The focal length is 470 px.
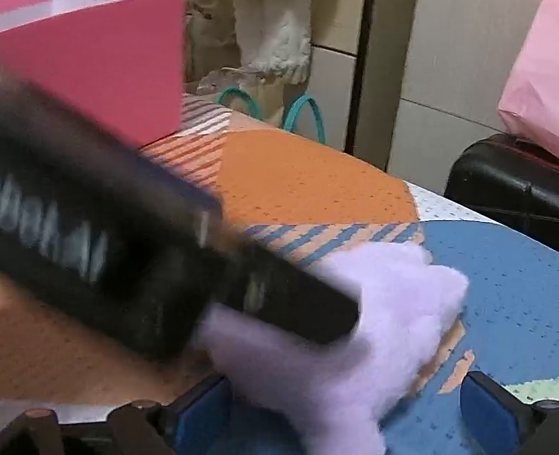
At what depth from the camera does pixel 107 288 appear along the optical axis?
72 millimetres

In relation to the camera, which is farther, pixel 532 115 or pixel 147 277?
pixel 532 115

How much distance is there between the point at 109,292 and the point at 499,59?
0.897 metres

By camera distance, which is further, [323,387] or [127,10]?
[127,10]

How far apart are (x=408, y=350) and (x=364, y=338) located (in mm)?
14

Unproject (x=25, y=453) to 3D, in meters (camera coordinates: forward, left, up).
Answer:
(0.074, 0.049, -0.040)

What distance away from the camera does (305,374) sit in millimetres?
131

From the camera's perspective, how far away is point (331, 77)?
119.0cm

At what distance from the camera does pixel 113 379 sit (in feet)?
0.573

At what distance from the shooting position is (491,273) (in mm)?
237

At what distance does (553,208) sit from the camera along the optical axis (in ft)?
2.050

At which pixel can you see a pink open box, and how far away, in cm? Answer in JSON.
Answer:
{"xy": [93, 54], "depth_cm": 27.2}

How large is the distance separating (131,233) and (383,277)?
0.087 m

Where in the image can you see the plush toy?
(351, 344)

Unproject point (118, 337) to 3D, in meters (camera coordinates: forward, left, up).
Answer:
(0.075, 0.027, -0.017)

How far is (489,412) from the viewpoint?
4.18 inches

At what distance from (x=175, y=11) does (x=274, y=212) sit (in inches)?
6.52

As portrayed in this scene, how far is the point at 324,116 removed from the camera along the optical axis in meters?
1.251
